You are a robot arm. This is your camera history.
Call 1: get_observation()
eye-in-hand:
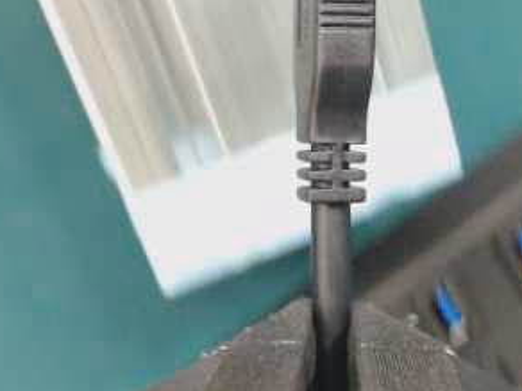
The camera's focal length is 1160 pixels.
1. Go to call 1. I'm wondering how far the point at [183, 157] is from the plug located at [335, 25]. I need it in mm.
66
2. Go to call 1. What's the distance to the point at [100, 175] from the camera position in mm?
231
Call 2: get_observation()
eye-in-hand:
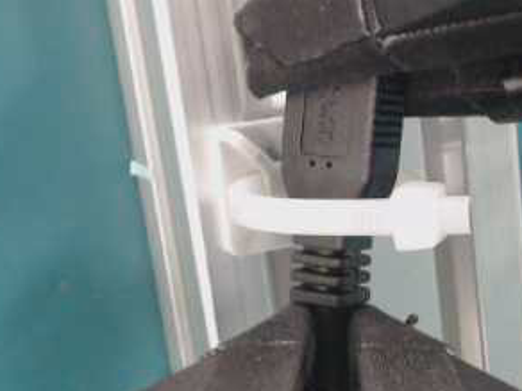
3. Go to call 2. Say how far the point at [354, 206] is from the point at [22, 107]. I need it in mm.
69
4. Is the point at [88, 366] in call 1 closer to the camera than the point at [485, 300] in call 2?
no
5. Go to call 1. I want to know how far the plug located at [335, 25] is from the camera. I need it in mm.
150
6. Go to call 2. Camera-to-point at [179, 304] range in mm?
202
